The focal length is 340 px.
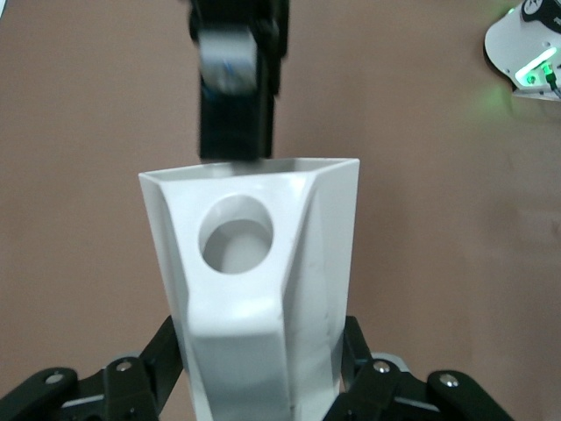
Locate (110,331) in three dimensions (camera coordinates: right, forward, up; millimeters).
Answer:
(-258, 502, -174)

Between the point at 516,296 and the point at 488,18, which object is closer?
the point at 516,296

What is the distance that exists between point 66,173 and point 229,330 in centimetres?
57.5

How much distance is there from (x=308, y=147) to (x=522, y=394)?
1.749 ft

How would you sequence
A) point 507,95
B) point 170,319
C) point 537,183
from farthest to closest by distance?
1. point 507,95
2. point 537,183
3. point 170,319

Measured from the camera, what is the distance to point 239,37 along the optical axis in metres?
0.178

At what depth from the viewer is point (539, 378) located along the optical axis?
1.801 ft

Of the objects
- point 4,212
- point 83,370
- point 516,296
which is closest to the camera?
point 83,370

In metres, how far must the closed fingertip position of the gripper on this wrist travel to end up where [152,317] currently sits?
0.406

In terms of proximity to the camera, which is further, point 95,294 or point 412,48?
point 412,48

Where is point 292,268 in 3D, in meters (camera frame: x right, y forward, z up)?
(0.003, 0.103, -0.017)

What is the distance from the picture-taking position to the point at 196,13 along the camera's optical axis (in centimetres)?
18.1

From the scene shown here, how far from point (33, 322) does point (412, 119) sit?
2.343 ft

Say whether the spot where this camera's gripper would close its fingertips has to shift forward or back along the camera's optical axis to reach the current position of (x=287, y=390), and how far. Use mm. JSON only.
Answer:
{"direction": "back", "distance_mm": 48}

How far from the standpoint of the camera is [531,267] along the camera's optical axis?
59.5 centimetres

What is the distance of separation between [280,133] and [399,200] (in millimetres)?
241

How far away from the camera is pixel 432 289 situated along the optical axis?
0.567 meters

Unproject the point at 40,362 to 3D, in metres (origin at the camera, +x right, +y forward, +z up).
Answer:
(-0.347, 0.483, -0.213)

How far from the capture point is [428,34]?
0.696 m

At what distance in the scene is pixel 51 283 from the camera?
0.509m

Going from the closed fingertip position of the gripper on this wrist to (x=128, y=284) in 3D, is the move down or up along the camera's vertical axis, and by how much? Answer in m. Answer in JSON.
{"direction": "down", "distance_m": 0.046}

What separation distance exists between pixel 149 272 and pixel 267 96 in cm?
41.7

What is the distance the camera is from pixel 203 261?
0.100 metres

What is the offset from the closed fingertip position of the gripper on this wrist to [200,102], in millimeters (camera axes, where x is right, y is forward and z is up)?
(-36, 25, 125)

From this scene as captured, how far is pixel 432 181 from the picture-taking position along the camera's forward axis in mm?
615

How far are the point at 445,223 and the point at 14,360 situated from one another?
0.707 metres

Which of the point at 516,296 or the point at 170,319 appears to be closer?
the point at 170,319
